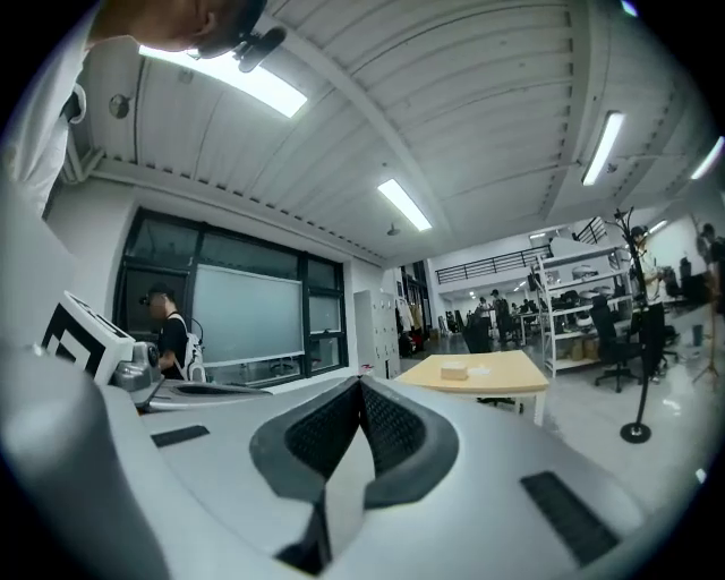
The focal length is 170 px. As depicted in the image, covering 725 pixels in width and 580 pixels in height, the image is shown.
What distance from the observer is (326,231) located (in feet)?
9.135

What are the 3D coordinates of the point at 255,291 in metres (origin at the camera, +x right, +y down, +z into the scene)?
(-1.515, -0.005, 2.177)

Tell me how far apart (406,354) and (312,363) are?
233.9cm

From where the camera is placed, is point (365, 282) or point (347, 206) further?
point (365, 282)

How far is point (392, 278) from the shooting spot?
15.035ft

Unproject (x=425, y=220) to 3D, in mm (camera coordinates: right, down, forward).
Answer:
(812, -938, 2069)

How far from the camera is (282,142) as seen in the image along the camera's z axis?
115.7 centimetres

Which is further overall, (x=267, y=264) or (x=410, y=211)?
(x=267, y=264)

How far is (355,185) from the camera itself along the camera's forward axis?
182.0 centimetres

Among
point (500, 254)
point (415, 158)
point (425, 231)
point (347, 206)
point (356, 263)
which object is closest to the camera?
point (415, 158)

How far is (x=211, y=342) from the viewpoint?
1.623m

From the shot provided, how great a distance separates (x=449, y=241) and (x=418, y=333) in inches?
102.06

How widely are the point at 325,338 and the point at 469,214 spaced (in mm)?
3204

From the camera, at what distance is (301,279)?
274.9 centimetres

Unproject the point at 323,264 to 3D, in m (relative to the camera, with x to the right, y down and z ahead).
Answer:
(-0.774, -0.536, 3.254)

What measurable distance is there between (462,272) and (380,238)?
2.994 metres

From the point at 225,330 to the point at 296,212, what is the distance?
1827 millimetres

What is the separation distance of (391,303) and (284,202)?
8.517ft

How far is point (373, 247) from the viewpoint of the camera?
352.9cm

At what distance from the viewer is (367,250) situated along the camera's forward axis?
365.9cm

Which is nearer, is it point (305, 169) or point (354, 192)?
point (305, 169)

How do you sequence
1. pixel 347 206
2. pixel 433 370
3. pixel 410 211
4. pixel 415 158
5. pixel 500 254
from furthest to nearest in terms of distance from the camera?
pixel 500 254, pixel 347 206, pixel 410 211, pixel 415 158, pixel 433 370

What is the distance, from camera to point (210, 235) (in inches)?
70.17
